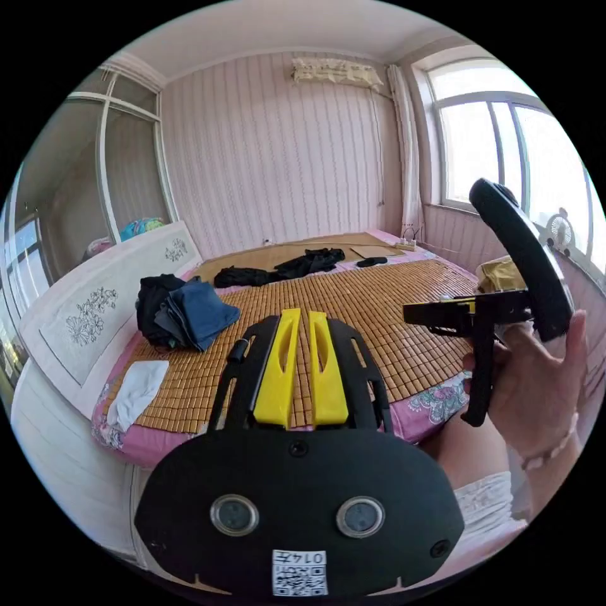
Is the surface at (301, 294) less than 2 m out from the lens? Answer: Yes.
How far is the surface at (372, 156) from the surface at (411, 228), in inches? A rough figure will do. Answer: Approx. 44 in.
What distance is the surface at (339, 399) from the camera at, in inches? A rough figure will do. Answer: Approx. 3 in.
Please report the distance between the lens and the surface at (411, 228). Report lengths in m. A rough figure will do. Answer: Approx. 2.02 m.
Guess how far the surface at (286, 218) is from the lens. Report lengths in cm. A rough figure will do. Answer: Approx. 208 cm.
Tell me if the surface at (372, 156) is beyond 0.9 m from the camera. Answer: Yes.
